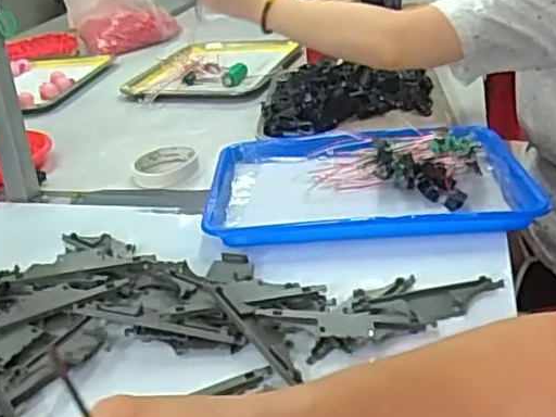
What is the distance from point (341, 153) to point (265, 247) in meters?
0.220

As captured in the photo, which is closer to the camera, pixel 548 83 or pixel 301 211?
pixel 301 211

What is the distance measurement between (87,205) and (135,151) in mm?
200

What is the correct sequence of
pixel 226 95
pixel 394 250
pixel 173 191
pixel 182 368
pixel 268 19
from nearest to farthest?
pixel 182 368 < pixel 394 250 < pixel 173 191 < pixel 268 19 < pixel 226 95

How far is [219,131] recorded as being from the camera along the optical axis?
1.024 m

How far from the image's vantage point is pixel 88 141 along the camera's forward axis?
1.035m

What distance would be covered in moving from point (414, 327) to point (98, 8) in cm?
133.1

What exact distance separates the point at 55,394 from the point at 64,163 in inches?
19.54

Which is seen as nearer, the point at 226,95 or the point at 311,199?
the point at 311,199

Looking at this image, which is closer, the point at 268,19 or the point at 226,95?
the point at 268,19

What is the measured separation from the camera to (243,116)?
1068mm

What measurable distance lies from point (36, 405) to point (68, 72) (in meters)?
0.922

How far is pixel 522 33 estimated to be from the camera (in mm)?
917

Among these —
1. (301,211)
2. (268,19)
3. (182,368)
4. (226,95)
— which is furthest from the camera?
(226,95)

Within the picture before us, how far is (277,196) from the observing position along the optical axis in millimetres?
769

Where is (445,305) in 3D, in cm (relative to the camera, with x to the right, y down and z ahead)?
(13.4, 7.7, 57.7)

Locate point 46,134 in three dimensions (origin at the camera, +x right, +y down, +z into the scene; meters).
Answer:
(-0.349, -0.112, 1.017)

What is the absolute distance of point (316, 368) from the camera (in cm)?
53.1

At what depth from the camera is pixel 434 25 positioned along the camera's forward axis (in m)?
0.896

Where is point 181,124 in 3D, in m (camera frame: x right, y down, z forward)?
(-0.153, -0.134, 1.083)

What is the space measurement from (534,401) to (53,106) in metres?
1.003

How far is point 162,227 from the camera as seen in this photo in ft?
2.509

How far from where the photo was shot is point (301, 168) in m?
0.846
